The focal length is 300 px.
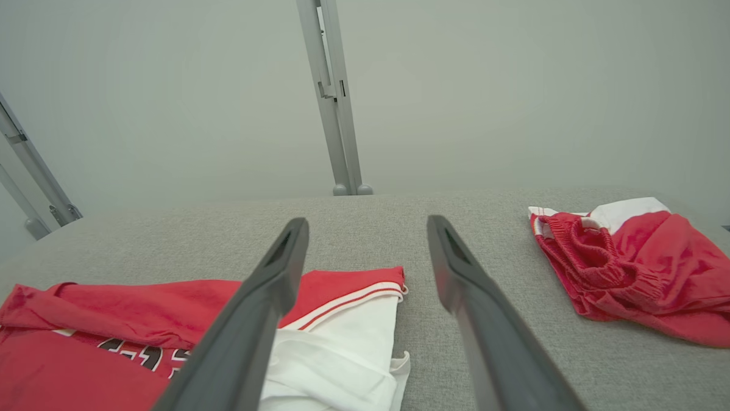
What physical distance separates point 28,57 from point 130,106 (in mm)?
326

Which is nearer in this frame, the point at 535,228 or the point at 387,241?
the point at 535,228

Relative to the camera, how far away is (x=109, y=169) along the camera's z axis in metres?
0.910

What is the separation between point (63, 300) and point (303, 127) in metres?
0.564

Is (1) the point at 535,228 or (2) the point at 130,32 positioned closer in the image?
(1) the point at 535,228

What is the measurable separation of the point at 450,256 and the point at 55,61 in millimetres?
1160

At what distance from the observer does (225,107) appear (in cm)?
74.7

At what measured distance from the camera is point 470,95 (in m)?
0.638

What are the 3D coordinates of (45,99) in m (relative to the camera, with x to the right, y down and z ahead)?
(-0.942, -0.314, 0.809)

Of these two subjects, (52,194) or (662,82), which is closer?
(662,82)

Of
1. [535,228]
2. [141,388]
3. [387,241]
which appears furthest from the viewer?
[387,241]

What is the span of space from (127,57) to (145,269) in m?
0.654

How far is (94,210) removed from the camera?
1015mm

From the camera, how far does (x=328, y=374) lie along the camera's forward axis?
0.659 feet

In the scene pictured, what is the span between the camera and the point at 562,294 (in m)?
0.268

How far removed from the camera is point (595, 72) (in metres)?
0.579

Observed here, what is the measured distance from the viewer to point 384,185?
0.785 meters

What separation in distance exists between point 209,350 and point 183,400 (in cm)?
1.0

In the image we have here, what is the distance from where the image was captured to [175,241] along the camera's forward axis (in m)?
0.420

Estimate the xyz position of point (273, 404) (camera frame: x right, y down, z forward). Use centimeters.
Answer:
(-6.1, 13.3, 19.8)

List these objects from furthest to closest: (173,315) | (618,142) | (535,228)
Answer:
(618,142) → (535,228) → (173,315)

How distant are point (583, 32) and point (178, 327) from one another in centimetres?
77.5

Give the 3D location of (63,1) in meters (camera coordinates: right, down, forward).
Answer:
(-0.740, -0.501, 0.660)
